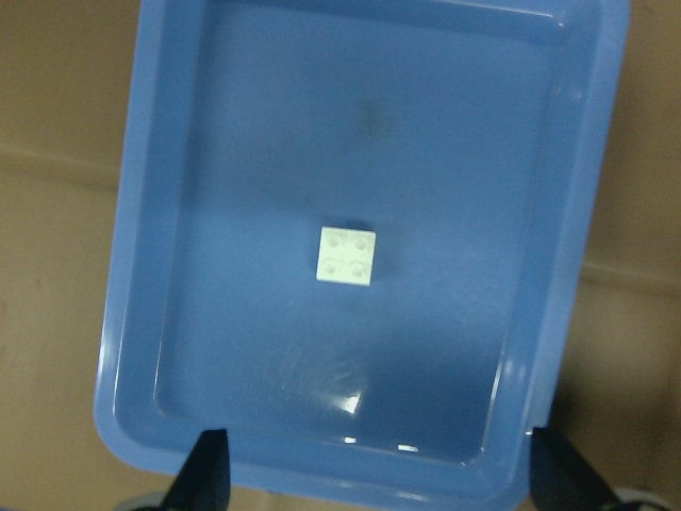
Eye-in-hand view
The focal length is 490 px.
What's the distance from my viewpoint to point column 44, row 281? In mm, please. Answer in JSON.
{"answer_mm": 340}
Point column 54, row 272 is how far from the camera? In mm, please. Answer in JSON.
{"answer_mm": 340}
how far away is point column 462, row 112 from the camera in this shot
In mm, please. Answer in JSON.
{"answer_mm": 324}
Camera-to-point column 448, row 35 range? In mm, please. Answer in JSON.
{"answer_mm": 321}
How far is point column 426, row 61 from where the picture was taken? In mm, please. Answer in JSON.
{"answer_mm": 322}
